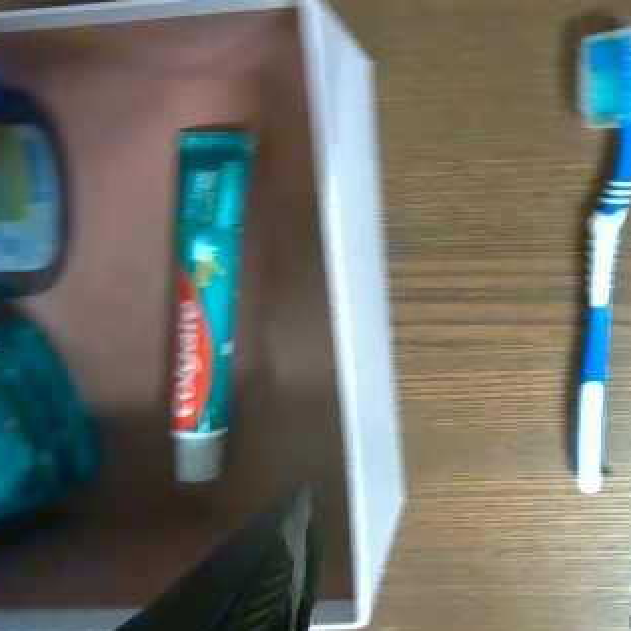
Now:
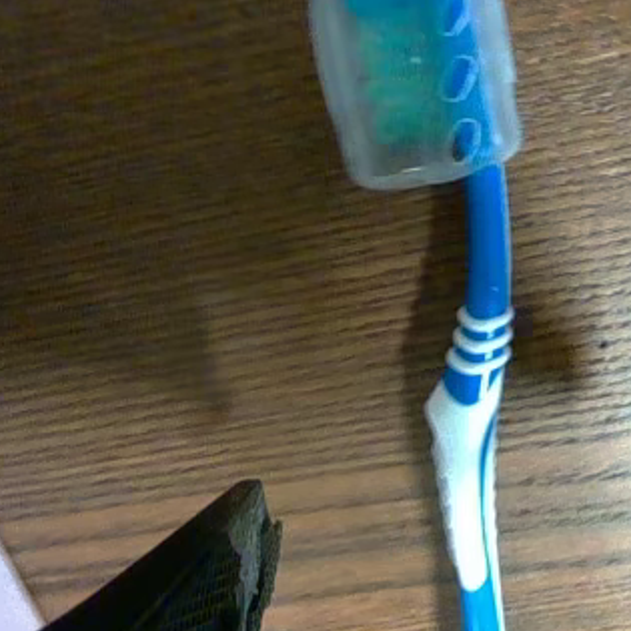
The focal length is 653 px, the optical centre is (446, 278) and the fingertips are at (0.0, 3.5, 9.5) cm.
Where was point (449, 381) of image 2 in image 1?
[600, 206]
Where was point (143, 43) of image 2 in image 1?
[507, 73]
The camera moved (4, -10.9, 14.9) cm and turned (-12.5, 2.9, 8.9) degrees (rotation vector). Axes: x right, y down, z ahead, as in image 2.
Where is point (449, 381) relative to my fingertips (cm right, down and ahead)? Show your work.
In image 1: (600, 206)
Lens distortion: small
Without the rotation = (600, 206) rotated by (12.5, -2.9, -8.9) degrees = (548, 36)
Disparity in y = 36 − 381 = -345 px
Pixels from centre = 36 − 278 = -242 px
Depth = (focal length × move down − pixels from centre × move ahead) / disparity = (653 × (-10.9) − (-242) × 14.9) / (-345) = (-7117.7 − (-3605.8)) / (-345) = -3511.9 / (-345) = 10.2 cm
Right of the camera = (x − centre x) × depth / focal length = (449 − 446) × 10.2 / 653 = 0.0 cm
Down from the camera = (y − centre y) × depth / focal length = (381 − 278) × 10.2 / 653 = 1.6 cm
Offset = (right, down, depth) − fingertips = (0.0, 1.6, 10.2) − (0.0, 3.5, 9.5) = (0.0, -1.9, 0.7) cm
Is that point where the fingertips would close? maybe
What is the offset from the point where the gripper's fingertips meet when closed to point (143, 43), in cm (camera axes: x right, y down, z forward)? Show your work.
In image 1: (507, 73)
Lens distortion: small
Without the rotation = (507, 73) rotated by (12.5, -2.9, -8.9) degrees = (431, -102)
Disparity in x = 431 − 143 = 288 px
Pixels from centre = 431 − 446 = -15 px
Depth = (focal length × move right − pixels from centre × move ahead) / disparity = (653 × 4 − (-15) × 14.9) / 288 = (2612 − (-223.5)) / 288 = 2835.5 / 288 = 9.8 cm
Right of the camera = (x − centre x) × depth / focal length = (143 − 446) × 9.8 / 653 = -4.5 cm
Down from the camera = (y − centre y) × depth / focal length = (43 − 278) × 9.8 / 653 = -3.5 cm
Offset = (right, down, depth) − fingertips = (-4.5, -3.5, 9.8) − (0.0, 3.5, 9.5) = (-4.5, -7.0, 0.3) cm
Is that point where the fingertips would close? no
